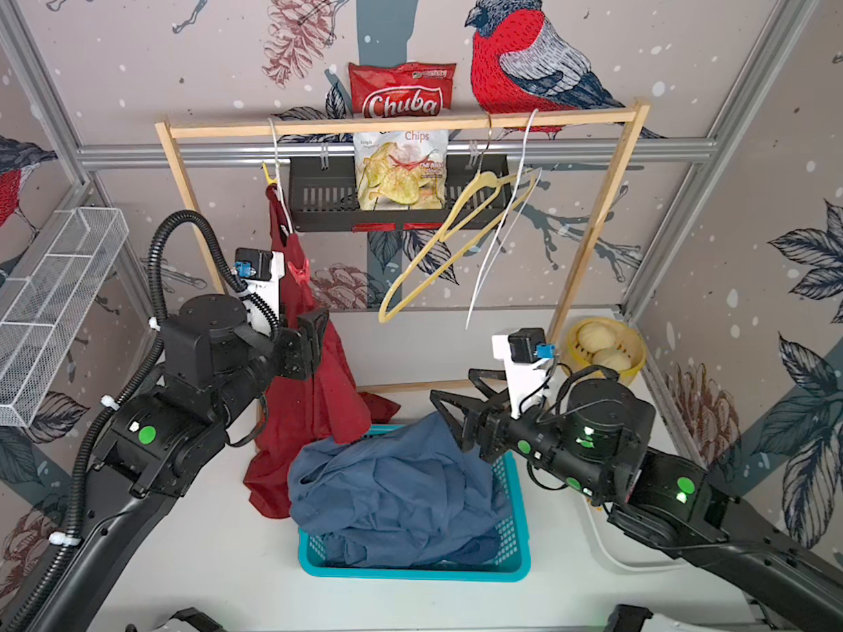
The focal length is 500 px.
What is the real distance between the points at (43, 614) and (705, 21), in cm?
115.7
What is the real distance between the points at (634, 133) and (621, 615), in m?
0.64
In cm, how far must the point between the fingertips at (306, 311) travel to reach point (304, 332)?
10.3
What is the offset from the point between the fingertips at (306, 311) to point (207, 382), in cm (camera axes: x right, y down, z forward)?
-6.5, 7.8, -19.1
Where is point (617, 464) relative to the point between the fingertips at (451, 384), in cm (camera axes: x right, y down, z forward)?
12.2, 6.2, -16.9
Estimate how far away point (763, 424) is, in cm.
87.5
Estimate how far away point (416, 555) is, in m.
0.80
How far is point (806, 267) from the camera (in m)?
0.78
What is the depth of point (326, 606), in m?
0.83
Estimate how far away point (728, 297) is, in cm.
94.4
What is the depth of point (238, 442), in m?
0.53
